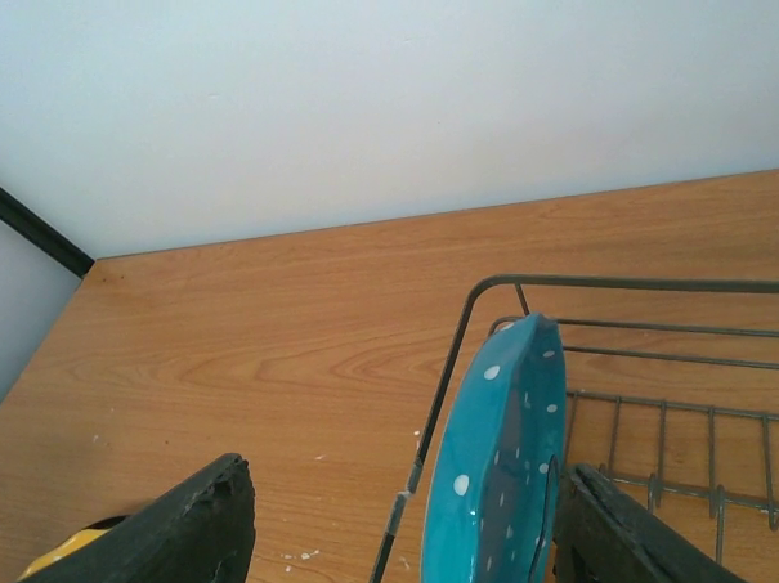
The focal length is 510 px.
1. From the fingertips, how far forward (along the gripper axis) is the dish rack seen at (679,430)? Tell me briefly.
7.9 inches from the fingertips.
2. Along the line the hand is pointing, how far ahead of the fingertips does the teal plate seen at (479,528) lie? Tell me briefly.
Around 2.2 inches to go.
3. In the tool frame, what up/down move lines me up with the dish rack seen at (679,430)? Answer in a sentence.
It's 6.4 inches down in the gripper's frame.
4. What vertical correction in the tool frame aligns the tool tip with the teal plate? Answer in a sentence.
Nudge it 3.3 inches down.
